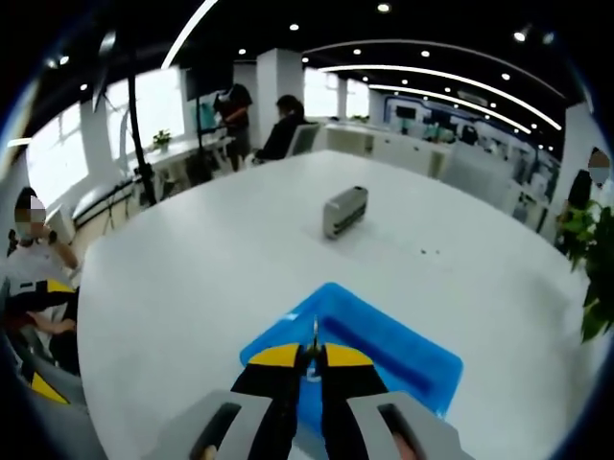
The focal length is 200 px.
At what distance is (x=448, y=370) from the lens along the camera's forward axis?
0.428ft

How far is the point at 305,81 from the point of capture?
3.407 meters

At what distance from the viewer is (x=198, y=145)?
5.451ft

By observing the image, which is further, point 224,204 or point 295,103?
point 295,103

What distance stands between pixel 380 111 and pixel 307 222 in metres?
6.242

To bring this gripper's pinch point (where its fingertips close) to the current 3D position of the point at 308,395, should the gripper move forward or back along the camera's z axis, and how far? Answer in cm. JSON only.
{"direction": "forward", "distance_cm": 3.0}

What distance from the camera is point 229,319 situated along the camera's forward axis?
22.7cm

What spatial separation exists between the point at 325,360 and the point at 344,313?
4.90 inches

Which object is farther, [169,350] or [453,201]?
[453,201]

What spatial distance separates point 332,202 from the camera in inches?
12.98

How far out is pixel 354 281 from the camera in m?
0.282

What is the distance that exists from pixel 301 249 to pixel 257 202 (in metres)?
0.215

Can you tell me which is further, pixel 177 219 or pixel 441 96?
pixel 441 96

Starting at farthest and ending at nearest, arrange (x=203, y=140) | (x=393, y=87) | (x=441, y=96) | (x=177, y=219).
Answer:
(x=393, y=87) > (x=441, y=96) > (x=203, y=140) > (x=177, y=219)

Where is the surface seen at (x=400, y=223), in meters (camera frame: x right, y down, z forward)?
(0.197, -0.044, 0.412)

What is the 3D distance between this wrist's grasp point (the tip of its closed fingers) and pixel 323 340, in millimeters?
94

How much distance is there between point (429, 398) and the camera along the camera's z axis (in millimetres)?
133

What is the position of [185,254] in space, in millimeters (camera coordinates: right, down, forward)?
(-229, 19, 324)

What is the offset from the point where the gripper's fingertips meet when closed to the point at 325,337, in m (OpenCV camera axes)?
(0.013, 0.043, 0.085)

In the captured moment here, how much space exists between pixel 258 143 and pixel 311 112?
1.569 metres

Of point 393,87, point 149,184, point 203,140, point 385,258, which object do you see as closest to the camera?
point 385,258

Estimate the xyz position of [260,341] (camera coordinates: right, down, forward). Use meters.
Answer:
(-0.043, 0.084, 0.158)

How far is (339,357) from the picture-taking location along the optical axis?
0.089 m

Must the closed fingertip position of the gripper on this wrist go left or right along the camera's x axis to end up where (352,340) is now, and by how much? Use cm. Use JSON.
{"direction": "right", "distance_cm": 4.3}

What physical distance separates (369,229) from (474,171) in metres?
1.089

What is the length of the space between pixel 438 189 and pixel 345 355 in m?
0.749

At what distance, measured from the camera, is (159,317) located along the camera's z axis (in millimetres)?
213
